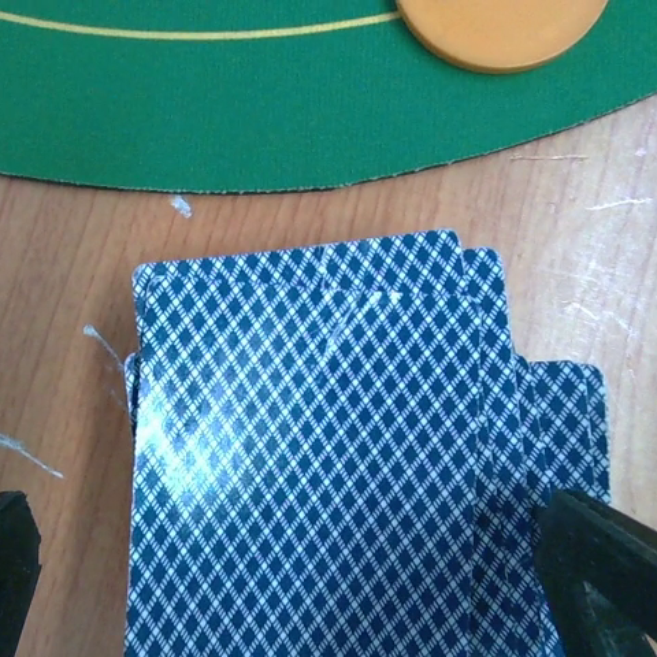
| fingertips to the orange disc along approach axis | 6.2 cm |
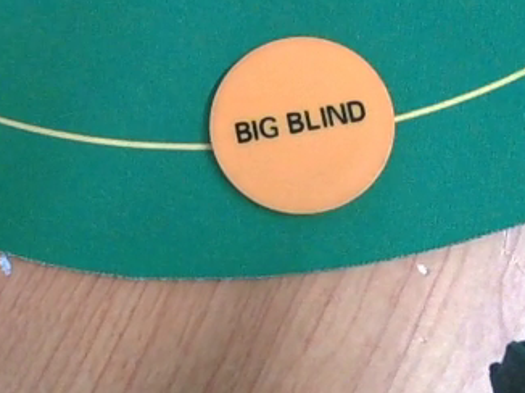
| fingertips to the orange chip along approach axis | 8.7 cm |
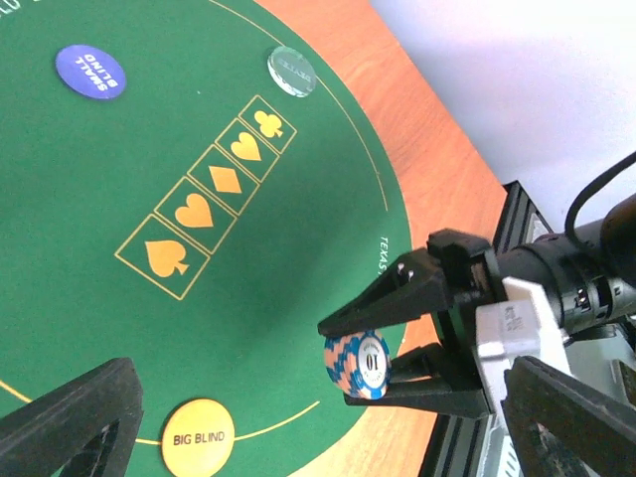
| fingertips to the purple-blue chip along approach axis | 24.8 cm |
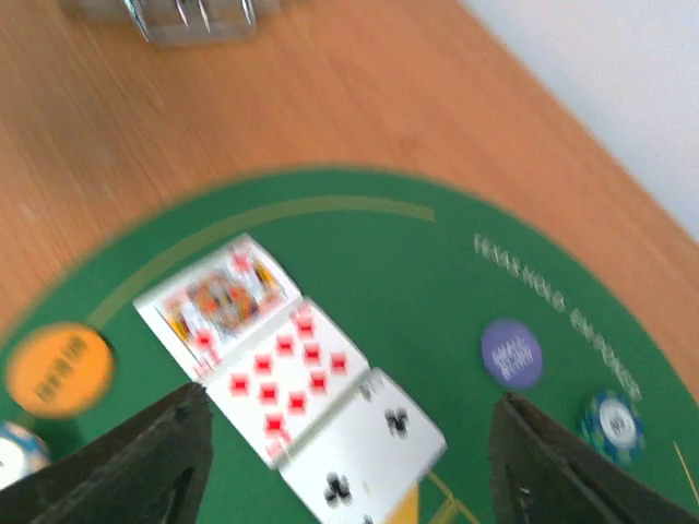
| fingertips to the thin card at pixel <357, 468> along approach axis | 9.2 cm |
